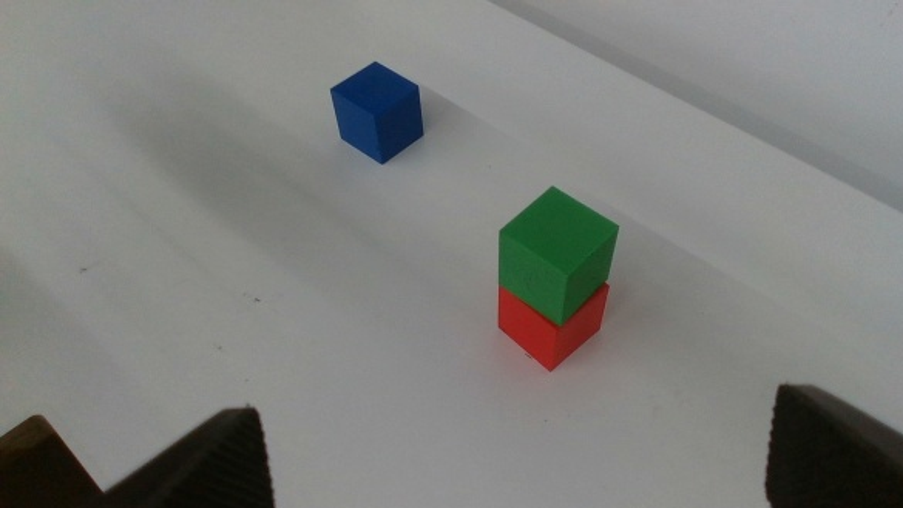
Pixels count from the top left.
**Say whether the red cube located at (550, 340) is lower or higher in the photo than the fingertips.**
Higher

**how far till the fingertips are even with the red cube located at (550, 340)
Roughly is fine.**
Roughly 29 cm

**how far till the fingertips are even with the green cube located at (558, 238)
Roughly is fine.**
Roughly 27 cm

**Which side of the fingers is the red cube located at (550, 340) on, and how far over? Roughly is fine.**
Right 3 cm

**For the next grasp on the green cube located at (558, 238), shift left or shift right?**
Right

